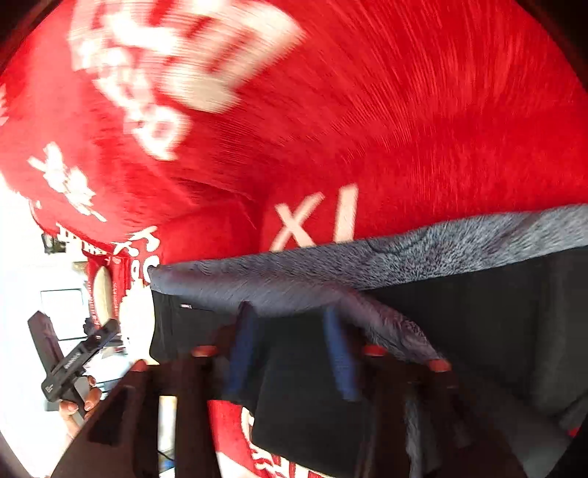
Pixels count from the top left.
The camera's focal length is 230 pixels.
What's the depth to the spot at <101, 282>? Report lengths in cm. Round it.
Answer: 93 centimeters.
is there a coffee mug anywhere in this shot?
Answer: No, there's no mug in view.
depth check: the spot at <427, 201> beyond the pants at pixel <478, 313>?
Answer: Yes.
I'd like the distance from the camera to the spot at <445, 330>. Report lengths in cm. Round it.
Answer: 10 centimeters.
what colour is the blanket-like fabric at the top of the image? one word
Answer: Red
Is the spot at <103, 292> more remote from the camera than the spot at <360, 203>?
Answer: Yes.
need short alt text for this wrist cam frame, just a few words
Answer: Gripper over dark garment on patterned fabric
